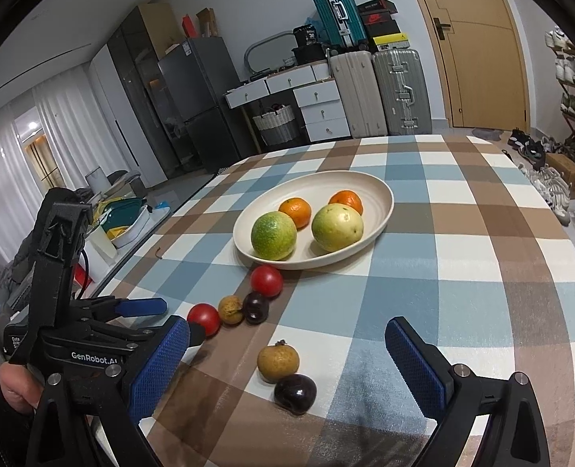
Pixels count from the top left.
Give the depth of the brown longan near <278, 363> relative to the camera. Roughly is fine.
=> 15 centimetres.
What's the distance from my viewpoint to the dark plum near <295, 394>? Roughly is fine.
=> I'd say 13 centimetres.
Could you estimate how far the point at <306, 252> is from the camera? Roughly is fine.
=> The camera is 27 centimetres from the point at <306, 252>.
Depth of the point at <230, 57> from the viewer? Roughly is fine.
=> Close to 225 centimetres.
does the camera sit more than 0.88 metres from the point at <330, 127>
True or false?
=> true
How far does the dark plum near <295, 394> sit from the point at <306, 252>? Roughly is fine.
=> About 16 centimetres apart.
